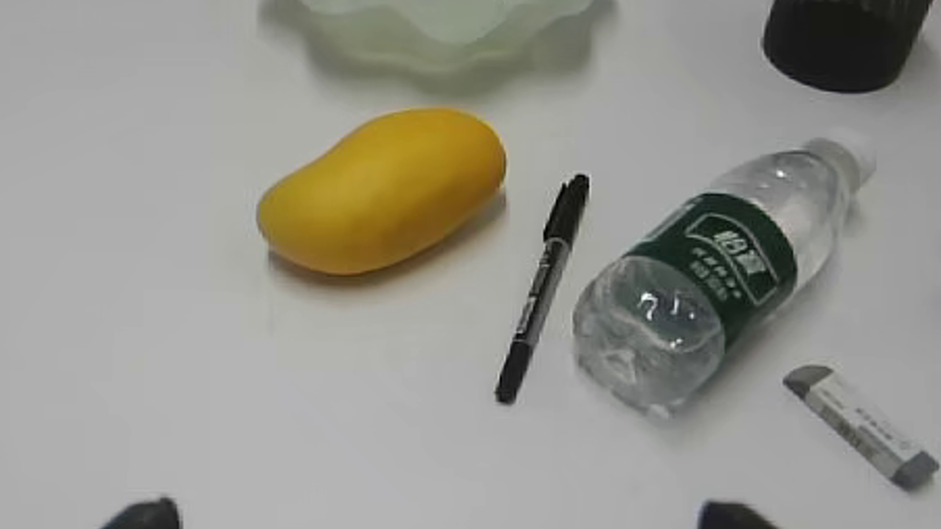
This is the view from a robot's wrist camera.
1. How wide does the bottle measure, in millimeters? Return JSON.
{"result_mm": 57}
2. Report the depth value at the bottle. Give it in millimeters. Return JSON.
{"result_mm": 394}
